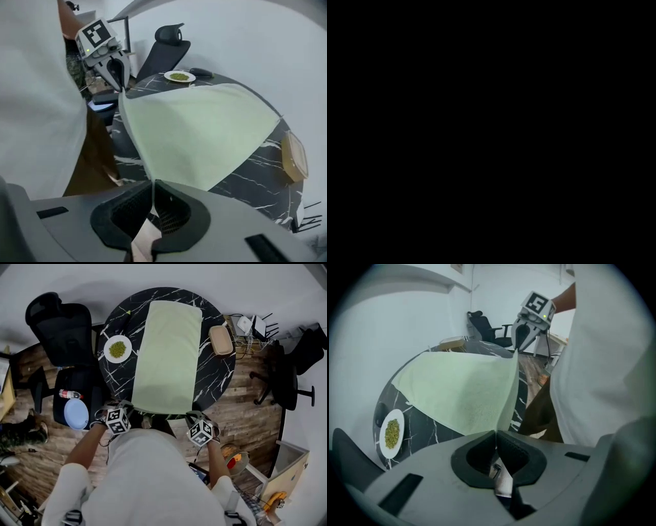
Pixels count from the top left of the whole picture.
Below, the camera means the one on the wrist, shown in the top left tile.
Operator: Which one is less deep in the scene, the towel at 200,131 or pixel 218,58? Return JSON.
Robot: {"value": "towel at 200,131"}
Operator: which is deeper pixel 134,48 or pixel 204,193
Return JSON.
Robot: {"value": "pixel 134,48"}
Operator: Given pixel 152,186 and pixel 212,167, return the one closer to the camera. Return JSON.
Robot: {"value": "pixel 152,186"}
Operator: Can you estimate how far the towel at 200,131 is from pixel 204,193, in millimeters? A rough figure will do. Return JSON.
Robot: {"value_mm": 180}
